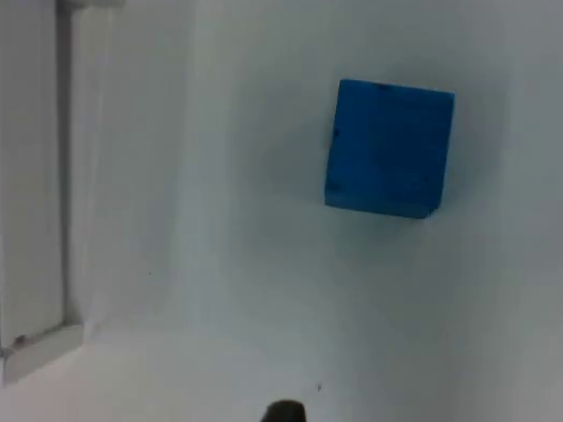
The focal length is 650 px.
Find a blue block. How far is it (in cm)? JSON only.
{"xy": [389, 148], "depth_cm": 27.4}
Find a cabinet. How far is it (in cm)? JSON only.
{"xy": [30, 209], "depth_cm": 28.3}
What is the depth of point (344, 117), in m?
0.275
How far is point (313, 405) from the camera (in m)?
0.317
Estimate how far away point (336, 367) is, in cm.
31.8
